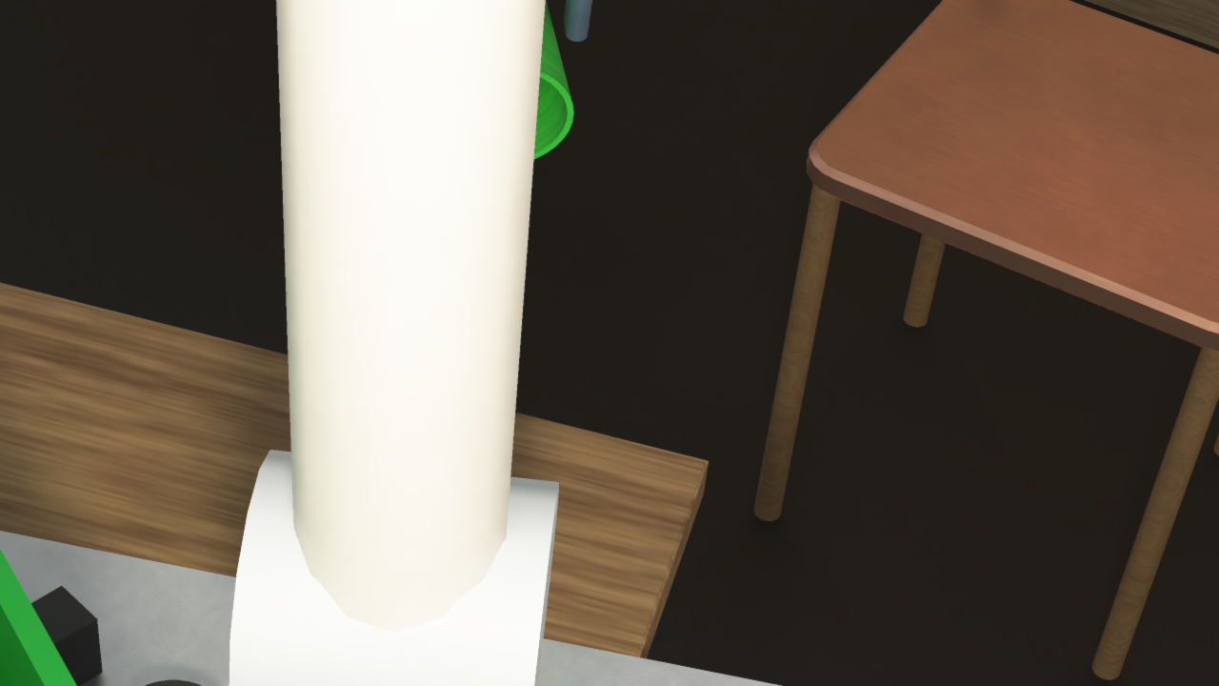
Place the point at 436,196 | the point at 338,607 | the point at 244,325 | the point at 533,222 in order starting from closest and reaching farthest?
the point at 436,196 → the point at 338,607 → the point at 244,325 → the point at 533,222

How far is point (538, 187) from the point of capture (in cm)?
274.0

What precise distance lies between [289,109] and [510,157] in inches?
2.81

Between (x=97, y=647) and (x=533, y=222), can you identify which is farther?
(x=533, y=222)

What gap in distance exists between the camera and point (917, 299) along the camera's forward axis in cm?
257.5

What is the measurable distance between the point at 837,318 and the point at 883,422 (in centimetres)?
17.6

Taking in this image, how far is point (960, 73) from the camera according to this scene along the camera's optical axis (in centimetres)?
217.4

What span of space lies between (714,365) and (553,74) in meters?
1.50

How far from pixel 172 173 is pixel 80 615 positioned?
1.70 m

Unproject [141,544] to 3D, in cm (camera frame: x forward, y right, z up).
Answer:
(114.1, -23.8, -10.2)

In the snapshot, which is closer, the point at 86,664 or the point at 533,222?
the point at 86,664

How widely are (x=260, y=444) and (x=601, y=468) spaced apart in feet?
0.60

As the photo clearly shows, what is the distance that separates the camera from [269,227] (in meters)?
2.64

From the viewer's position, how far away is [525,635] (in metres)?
0.86

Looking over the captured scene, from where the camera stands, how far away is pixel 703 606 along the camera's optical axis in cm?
224.5

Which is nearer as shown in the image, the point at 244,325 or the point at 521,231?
the point at 521,231

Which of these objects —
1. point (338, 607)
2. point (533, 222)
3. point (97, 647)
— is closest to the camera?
point (338, 607)

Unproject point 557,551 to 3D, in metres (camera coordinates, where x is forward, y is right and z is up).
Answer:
(1.163, -0.027, -0.108)

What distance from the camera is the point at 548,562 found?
0.87 meters

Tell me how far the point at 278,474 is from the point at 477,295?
0.588 ft

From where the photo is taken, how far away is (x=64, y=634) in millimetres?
1041

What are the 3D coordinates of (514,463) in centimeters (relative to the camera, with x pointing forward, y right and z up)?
(120.8, -5.1, -6.5)

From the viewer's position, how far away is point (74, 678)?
1.06m
